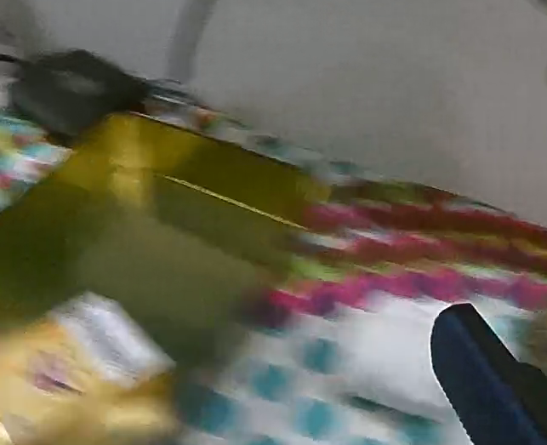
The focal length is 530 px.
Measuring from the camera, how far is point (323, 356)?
29.2 centimetres

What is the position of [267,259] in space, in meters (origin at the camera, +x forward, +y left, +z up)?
(0.339, 0.004, -0.024)

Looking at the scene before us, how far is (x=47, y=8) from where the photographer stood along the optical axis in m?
0.467

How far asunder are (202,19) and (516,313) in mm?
337

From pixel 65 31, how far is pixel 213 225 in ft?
0.941

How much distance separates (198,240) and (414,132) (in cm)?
19.2

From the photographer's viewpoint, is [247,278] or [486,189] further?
[486,189]

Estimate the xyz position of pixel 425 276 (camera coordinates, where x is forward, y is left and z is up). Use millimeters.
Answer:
(347, -104, -38)

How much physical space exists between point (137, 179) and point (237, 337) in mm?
151

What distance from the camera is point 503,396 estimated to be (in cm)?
8.3

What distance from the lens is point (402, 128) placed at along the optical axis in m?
0.406

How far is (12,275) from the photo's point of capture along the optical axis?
29.4cm

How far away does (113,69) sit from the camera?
459 mm

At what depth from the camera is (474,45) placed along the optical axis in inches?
13.55

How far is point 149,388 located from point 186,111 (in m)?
0.285

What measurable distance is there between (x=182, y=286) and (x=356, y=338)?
0.113 m

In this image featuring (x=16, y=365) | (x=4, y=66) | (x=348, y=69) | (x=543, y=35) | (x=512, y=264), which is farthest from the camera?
(x=4, y=66)

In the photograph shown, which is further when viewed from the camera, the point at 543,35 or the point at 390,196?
the point at 390,196

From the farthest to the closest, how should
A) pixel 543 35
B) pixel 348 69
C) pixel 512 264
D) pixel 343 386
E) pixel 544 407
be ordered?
pixel 348 69, pixel 512 264, pixel 543 35, pixel 343 386, pixel 544 407

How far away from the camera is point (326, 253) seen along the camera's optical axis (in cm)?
35.4

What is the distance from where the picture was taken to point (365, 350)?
25.1 cm

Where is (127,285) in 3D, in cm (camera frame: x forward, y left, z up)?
(30.6, 8.7, -3.9)
